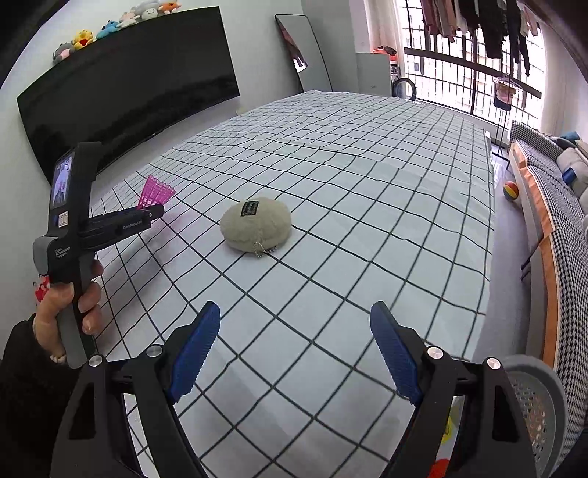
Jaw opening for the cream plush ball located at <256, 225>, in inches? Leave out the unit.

2.9

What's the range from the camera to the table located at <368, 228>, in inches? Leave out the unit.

9.4

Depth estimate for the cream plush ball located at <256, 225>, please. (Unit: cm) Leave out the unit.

21.2

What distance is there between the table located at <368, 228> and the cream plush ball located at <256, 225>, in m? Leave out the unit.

0.120

